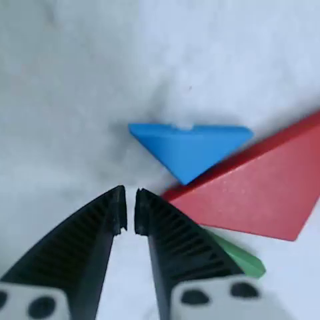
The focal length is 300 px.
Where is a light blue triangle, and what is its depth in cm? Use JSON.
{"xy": [189, 146], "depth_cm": 11.5}
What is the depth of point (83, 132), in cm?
12.2
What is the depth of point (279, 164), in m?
0.12
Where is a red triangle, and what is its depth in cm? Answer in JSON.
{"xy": [265, 193], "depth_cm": 12.5}
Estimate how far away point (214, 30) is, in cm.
10.8
